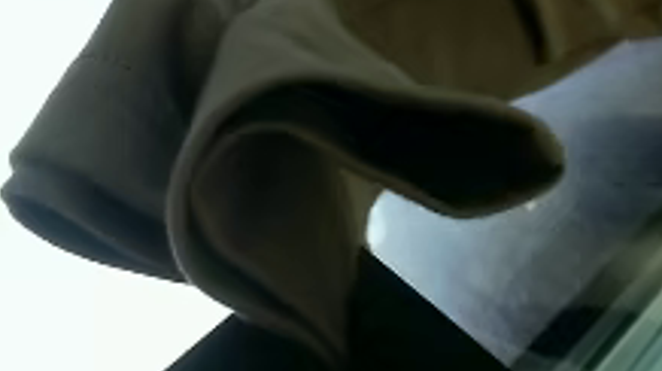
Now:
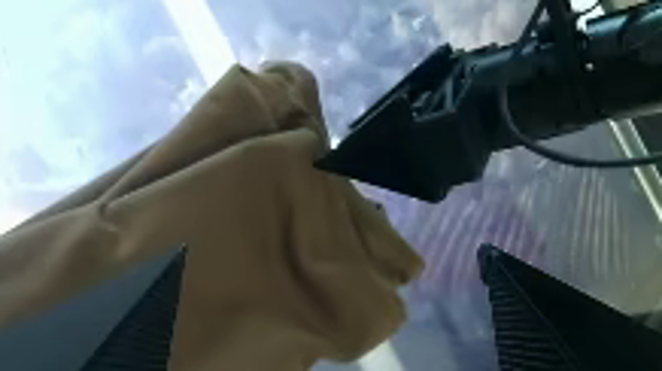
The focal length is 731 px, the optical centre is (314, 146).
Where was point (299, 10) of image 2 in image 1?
out of view
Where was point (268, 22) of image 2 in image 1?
out of view
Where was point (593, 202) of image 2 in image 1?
out of view
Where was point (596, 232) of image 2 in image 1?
out of view
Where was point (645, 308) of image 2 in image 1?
out of view
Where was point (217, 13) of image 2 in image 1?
out of view
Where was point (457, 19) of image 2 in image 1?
out of view
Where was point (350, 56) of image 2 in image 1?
out of view
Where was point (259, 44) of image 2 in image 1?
out of view
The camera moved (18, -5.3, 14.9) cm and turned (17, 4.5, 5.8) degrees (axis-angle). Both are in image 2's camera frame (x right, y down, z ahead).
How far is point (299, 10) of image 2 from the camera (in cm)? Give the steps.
In image 1: out of view, so can't triangulate
Depth ~ 53.5 cm
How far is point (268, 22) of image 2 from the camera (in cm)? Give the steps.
In image 1: out of view, so can't triangulate
Depth ~ 51.0 cm
